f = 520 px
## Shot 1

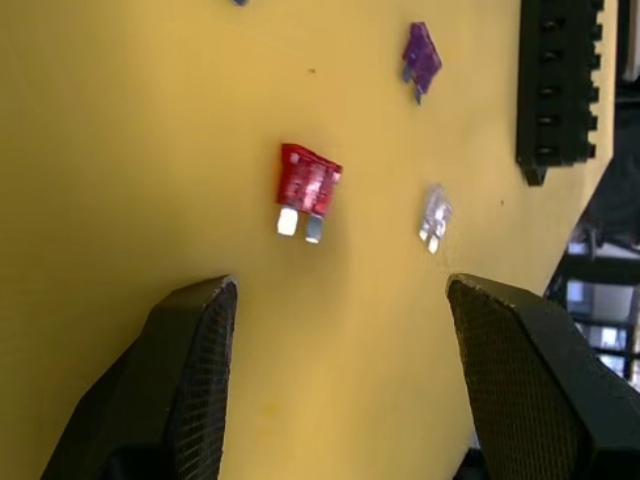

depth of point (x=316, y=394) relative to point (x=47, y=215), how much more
~5 cm

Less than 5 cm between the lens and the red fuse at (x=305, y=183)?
no

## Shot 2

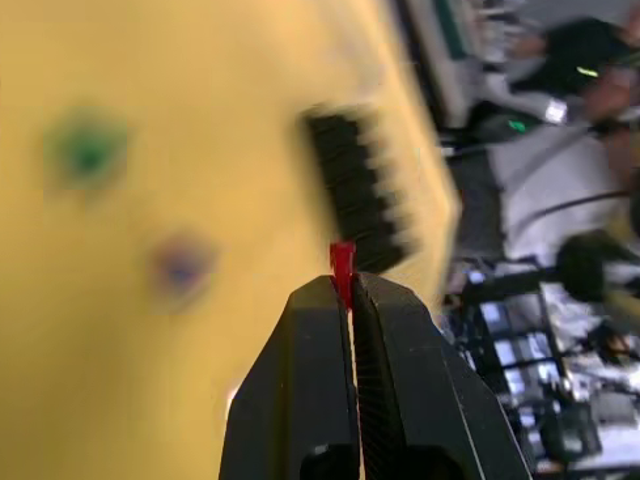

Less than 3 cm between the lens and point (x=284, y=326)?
no

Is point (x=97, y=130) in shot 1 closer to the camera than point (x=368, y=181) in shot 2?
yes

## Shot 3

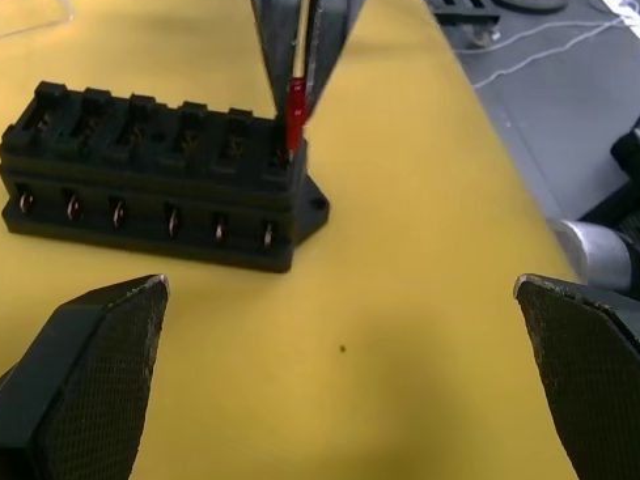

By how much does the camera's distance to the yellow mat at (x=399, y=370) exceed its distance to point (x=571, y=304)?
~6 cm

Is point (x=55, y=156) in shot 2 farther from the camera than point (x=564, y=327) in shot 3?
yes

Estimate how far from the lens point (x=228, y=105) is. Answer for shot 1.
~10 cm

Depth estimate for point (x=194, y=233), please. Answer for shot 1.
~9 cm

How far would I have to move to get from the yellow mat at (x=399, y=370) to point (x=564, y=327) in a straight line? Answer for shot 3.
~6 cm

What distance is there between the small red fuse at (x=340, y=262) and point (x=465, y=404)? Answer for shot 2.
~4 cm

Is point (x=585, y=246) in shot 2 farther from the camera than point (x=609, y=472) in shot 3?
yes

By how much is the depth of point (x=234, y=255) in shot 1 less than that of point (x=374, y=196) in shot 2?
19 cm

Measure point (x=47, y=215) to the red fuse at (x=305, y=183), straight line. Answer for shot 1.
~5 cm

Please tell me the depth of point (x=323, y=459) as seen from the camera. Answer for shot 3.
~12 cm

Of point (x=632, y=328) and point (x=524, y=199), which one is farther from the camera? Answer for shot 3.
point (x=524, y=199)

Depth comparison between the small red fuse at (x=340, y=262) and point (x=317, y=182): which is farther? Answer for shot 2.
point (x=317, y=182)

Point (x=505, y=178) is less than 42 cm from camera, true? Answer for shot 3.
yes

